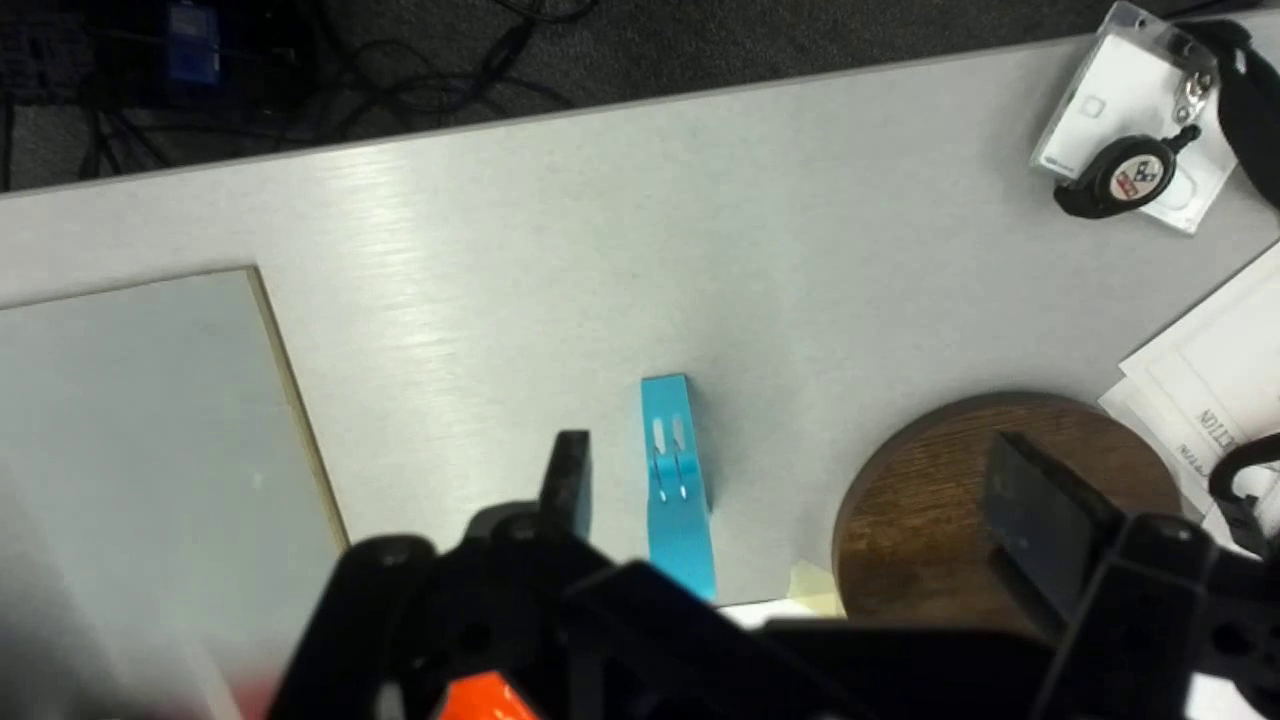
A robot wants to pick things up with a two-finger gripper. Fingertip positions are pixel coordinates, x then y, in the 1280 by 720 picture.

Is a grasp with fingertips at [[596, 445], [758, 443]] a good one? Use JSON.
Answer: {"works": false, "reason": "misses"}

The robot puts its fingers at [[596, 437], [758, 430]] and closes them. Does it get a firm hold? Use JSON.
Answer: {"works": false, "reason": "misses"}

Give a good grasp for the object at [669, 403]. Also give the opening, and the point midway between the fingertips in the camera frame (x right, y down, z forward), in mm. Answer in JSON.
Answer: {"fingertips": [[620, 516], [737, 503]], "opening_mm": 46, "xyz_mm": [14, 57, 283]}

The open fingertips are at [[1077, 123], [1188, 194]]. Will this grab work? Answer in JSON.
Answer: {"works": true}

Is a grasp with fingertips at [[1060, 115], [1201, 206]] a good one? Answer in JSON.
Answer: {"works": true}

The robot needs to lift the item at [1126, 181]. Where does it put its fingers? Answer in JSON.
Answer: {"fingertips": [[1078, 133], [1184, 188]]}

